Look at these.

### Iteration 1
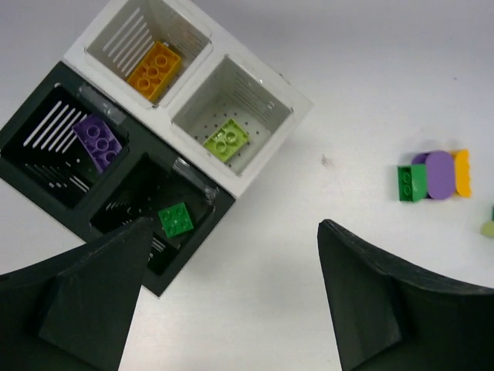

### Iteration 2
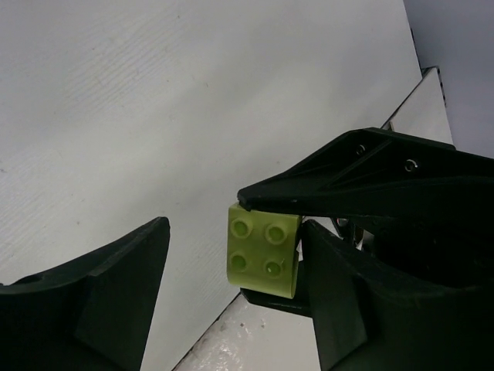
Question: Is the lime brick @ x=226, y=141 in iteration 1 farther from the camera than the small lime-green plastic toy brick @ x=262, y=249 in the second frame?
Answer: yes

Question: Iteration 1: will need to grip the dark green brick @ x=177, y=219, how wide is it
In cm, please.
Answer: 3.2 cm

